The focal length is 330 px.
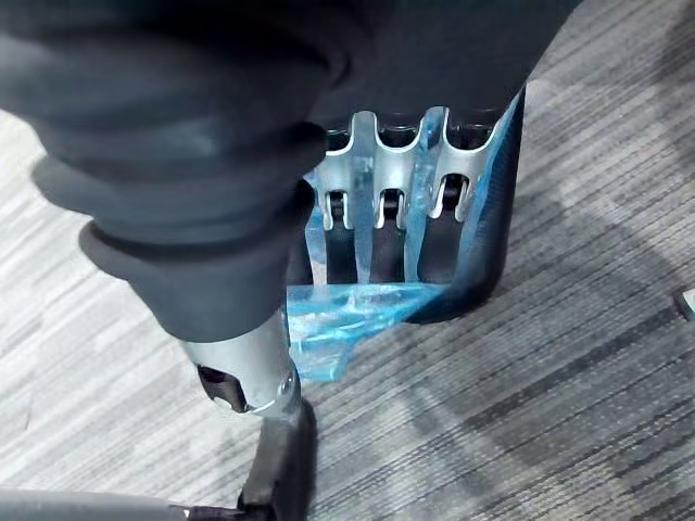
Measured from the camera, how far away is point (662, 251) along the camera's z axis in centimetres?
32.4

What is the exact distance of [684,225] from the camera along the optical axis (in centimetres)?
32.4

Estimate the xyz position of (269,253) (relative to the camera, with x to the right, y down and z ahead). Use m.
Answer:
(-0.014, -0.004, 0.067)

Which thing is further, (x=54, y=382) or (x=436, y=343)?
(x=54, y=382)

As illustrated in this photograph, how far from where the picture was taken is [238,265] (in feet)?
0.214

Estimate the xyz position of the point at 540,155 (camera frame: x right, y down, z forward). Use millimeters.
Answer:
(259, -148, 420)

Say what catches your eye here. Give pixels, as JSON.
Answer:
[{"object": "small bin", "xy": [491, 232]}]

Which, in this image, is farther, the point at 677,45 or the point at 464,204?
the point at 677,45

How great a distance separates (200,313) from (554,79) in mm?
589

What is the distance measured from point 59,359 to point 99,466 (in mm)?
289

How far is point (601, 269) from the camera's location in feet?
1.119

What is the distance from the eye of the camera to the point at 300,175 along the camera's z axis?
0.062m

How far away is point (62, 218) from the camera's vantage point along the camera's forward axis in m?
0.959

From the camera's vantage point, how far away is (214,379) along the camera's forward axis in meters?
0.116

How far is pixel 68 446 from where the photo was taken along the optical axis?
1.796ft

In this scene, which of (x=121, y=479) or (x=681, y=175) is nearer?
(x=681, y=175)

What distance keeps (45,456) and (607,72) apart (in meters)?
1.062

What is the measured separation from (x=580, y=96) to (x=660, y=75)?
9.1cm
